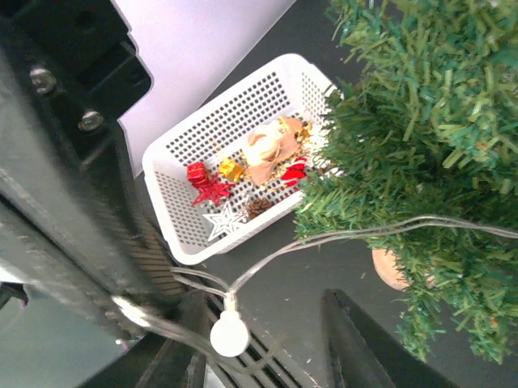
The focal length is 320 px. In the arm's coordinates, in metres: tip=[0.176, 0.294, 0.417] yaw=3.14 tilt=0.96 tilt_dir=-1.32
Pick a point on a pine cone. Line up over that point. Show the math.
Pine cone: at (257, 206)
Going straight down, the gripper lands at: (361, 341)
Error right in the picture: about -0.138 m
Error up in the picture: about 0.209 m
Picture right, in the arm's axes = (cos(yaw), sin(yaw)) = (cos(3.14), sin(3.14)) = (-1.000, 0.002)
Picture up, in the arm's axes = (-sin(yaw), cos(yaw)) = (-0.002, -1.000)
Move = error right * picture right + error up * picture up = -0.138 * (-1.000, 0.002) + 0.209 * (-0.002, -1.000) = (0.138, -0.209) m
Target = tip + move = (0.176, 0.294) + (0.138, -0.209) = (0.314, 0.085) m
Length of the move = sqrt(0.138^2 + (-0.209)^2) = 0.250 m
Lined up before the move (within 0.02 m)? 0.250 >= 0.02, so no
